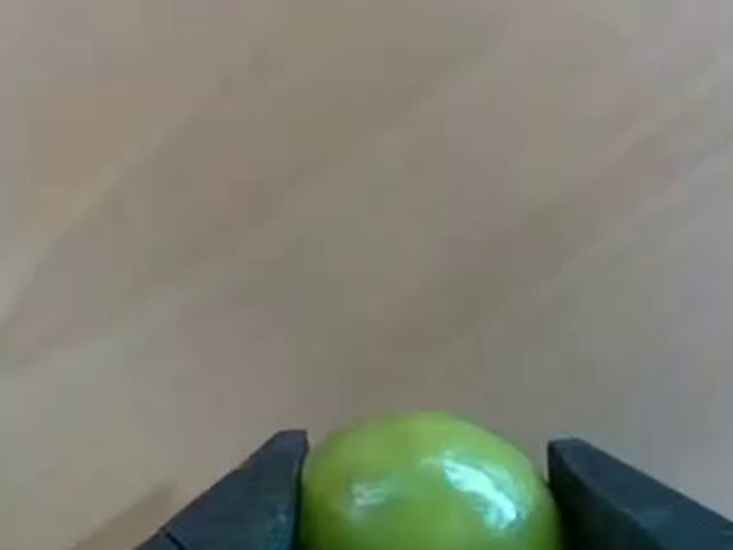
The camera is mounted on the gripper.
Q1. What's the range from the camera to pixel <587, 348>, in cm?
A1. approximately 13.6 centimeters

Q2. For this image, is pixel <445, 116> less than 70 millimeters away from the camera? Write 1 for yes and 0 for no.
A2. 0

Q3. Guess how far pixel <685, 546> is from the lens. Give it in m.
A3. approximately 0.070 meters

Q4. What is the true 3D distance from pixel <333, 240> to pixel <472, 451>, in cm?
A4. approximately 4.6 centimeters

